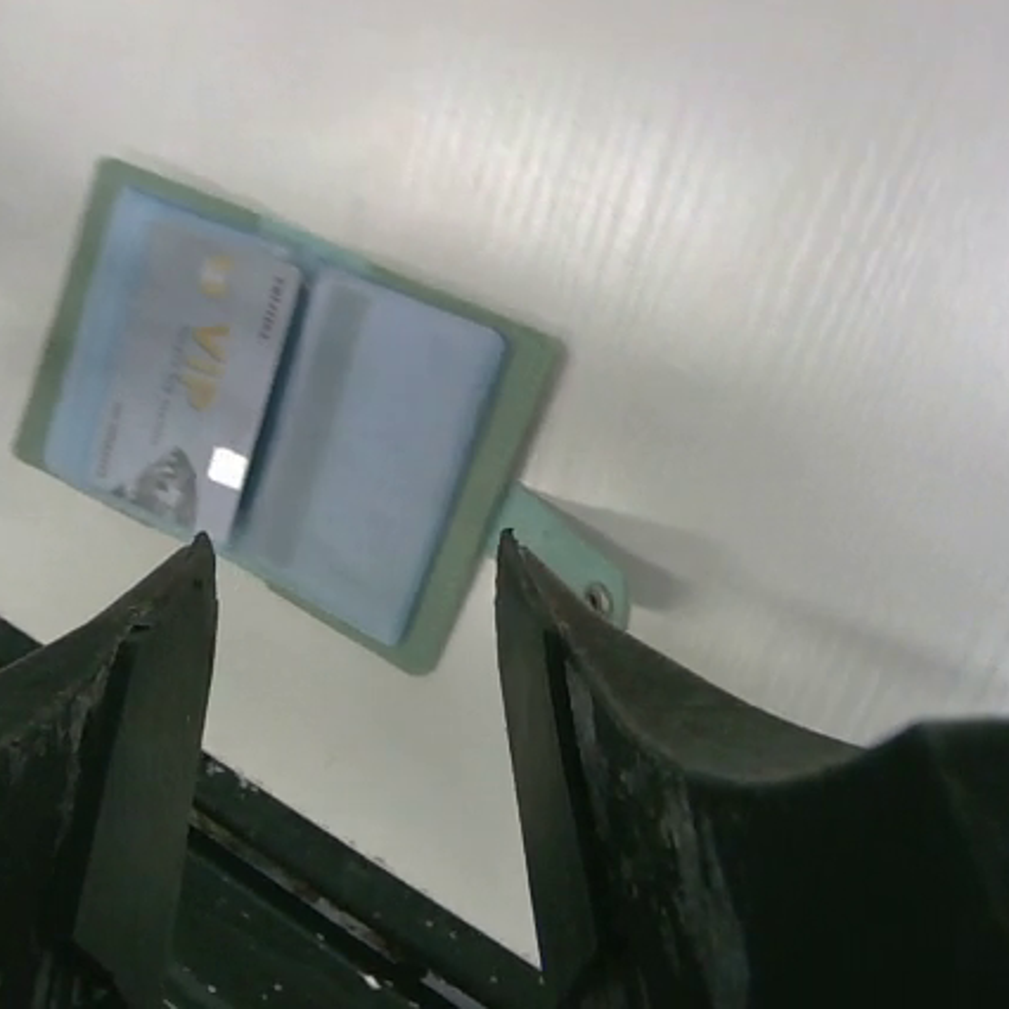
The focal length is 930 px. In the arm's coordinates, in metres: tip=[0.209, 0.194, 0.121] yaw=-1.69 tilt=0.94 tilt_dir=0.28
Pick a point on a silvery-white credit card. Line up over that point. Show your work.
Silvery-white credit card: pixel (188, 309)
Going straight down, the gripper lands at: (559, 506)
Offset right in the picture ≈ -0.115 m
Offset up in the picture ≈ 0.058 m
Picture right, in the arm's axes = (cos(yaw), sin(yaw)) = (cos(-1.69), sin(-1.69)) = (-0.119, -0.993)
Picture up, in the arm's axes = (-sin(yaw), cos(yaw)) = (0.993, -0.119)
Move = offset right × picture right + offset up × picture up = -0.115 × (-0.119, -0.993) + 0.058 × (0.993, -0.119) = (0.071, 0.107) m
Goal = tip + move = (0.209, 0.194) + (0.071, 0.107) = (0.280, 0.301) m
Distance to move = √(0.071² + 0.107²) = 0.128 m
Lined up already (within 0.02 m)? 0.128 ≥ 0.02, so no
